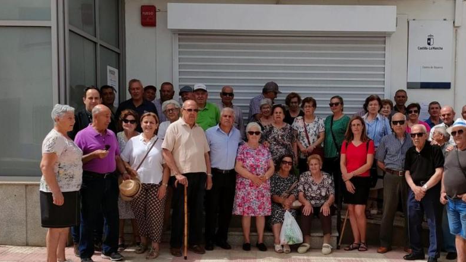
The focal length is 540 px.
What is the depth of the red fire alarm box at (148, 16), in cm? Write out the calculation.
Edge pixels: (148, 4), (148, 27)
Physical span ≈ 35.6 cm
Apparent span = 27 − 4 = 23 px
Depth = focal length × physical span ÷ apparent span = 540 × 35.6 ÷ 23 = 835.8 cm
